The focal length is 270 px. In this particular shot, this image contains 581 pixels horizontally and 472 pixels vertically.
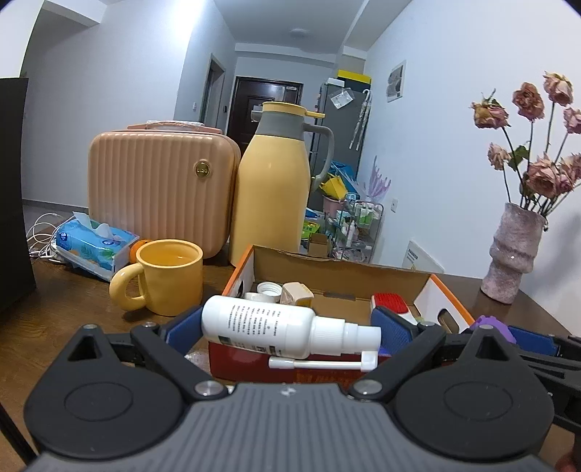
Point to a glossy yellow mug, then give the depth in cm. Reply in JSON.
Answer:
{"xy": [163, 278], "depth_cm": 30.9}

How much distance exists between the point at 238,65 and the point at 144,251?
4728 millimetres

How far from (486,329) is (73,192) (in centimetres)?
362.3

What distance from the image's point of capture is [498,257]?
512mm

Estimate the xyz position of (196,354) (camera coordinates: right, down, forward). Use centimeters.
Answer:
(-10.7, 12.9, 28.0)

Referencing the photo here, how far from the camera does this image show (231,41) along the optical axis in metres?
3.301

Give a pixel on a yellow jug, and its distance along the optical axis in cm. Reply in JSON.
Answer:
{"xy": [271, 182], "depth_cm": 44.5}

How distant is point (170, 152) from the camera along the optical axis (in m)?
0.413

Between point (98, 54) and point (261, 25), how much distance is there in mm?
2185

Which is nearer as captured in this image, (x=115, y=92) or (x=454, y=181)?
(x=454, y=181)

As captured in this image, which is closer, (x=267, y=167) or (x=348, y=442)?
(x=348, y=442)

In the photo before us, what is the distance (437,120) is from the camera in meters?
1.284

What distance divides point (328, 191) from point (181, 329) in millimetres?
2648

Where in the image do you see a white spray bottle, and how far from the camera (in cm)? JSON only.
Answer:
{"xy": [276, 329], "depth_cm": 12.4}

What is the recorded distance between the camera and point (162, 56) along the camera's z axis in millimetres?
2028

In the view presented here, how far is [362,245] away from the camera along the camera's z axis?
2095mm

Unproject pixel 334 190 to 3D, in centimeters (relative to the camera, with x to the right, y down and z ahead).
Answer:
(43.0, -50.6, 256.6)

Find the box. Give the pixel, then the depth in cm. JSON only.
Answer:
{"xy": [399, 278], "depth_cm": 44.2}

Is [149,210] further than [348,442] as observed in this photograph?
Yes

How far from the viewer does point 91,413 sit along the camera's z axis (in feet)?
0.129

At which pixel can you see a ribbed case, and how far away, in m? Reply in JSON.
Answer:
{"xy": [160, 189], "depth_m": 0.433}

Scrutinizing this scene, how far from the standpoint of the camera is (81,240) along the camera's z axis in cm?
33.8
